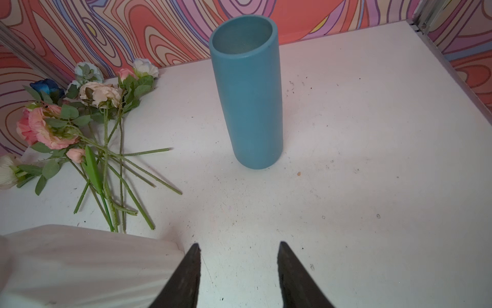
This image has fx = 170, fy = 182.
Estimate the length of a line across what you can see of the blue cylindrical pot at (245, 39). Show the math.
Physical size ≈ 21.8 cm
Opposite edges: (242, 15), (252, 168)
Size in the image = √((252 - 242)² + (168 - 15)²) = 153 px
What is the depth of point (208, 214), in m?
0.322
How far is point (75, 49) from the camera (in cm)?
58.9
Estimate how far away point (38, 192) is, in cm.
44.0
